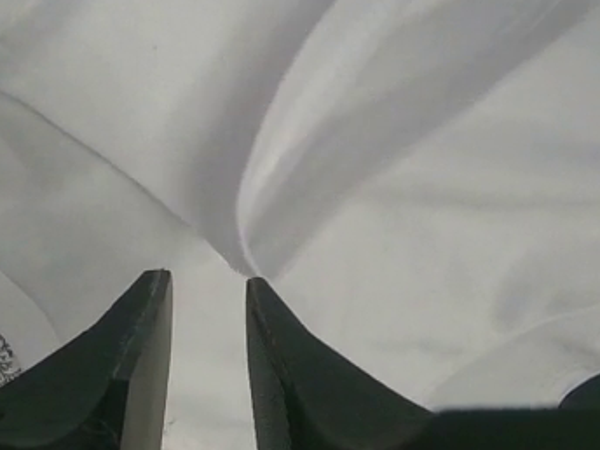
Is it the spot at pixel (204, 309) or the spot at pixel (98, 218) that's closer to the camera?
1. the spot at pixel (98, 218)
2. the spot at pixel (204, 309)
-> 1
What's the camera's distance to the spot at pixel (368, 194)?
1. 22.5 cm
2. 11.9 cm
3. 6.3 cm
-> 1
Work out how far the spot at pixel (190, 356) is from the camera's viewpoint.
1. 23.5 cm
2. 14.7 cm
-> 1
